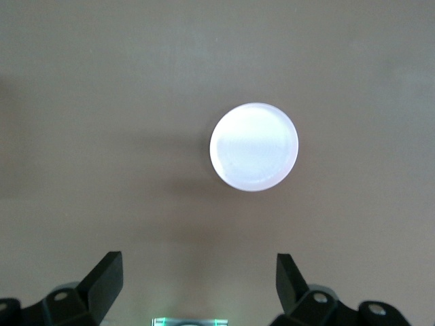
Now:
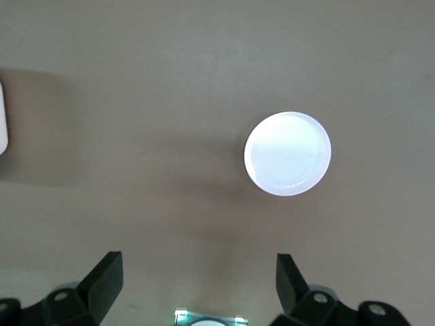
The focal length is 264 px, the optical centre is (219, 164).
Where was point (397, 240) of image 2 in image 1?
[368, 226]
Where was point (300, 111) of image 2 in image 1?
[265, 102]
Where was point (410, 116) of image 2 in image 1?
[373, 103]
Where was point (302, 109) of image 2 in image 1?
[267, 99]
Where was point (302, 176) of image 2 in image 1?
[271, 170]
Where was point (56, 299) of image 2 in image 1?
on the gripper
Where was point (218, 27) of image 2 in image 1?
[173, 16]
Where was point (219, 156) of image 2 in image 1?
[184, 154]
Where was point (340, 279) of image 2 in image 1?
[315, 270]
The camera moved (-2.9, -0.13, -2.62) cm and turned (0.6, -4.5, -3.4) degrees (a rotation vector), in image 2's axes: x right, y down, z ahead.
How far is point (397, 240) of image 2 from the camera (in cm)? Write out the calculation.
Match in image 1: (368, 226)
Lens distortion: small
Without the rotation = (368, 226) rotated by (-0.6, 4.5, 3.4) degrees = (393, 242)
Shift in x = 393 − 397 = -4 px, too small to triangulate
Depth ≈ 62.4 cm
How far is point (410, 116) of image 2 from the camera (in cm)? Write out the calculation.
Match in image 1: (373, 103)
Lens distortion: small
Without the rotation = (373, 103) rotated by (-0.6, 4.5, 3.4) degrees = (405, 113)
Shift in x = 405 − 410 = -5 px, too small to triangulate
Depth ≈ 55.5 cm
